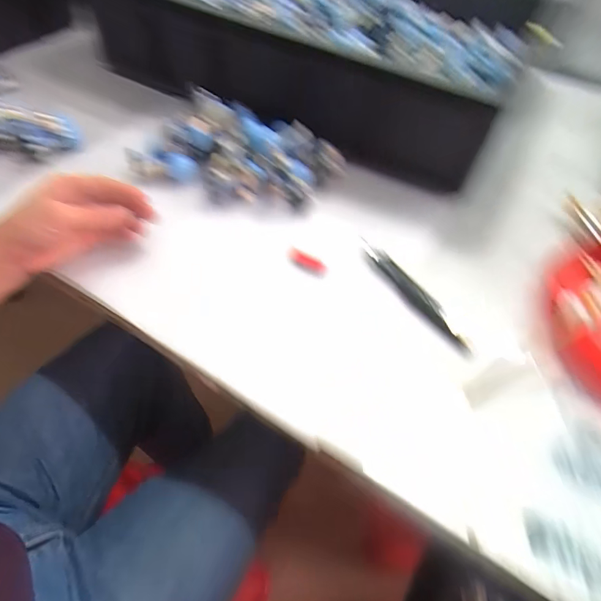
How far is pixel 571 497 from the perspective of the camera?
261mm

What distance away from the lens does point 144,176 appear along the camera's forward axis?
42.6 centimetres

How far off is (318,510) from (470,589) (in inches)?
24.79

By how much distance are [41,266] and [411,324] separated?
335 millimetres

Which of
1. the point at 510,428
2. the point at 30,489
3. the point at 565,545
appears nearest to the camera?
the point at 565,545

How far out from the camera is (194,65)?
502 millimetres

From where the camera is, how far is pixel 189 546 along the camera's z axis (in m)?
0.377

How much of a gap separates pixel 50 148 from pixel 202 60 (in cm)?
21.5

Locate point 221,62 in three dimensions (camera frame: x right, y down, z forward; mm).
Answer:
(-98, -296, 470)

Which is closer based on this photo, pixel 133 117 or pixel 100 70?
pixel 133 117

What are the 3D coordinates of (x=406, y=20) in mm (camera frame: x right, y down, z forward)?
(179, -472, 637)

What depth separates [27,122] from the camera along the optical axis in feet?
1.469

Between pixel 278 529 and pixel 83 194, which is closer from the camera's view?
pixel 83 194

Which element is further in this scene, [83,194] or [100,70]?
[100,70]

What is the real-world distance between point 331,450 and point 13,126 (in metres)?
0.505

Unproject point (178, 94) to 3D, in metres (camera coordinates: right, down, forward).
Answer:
(-0.178, -0.300, 0.551)

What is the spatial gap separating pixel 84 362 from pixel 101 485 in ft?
0.548

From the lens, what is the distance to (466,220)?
0.429 m

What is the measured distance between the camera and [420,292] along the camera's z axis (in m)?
0.361

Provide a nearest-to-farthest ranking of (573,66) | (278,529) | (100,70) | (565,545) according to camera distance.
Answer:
1. (565,545)
2. (100,70)
3. (573,66)
4. (278,529)

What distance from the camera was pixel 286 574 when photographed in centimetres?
89.6

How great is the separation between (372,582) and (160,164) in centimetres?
92.0

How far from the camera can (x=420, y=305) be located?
357 millimetres
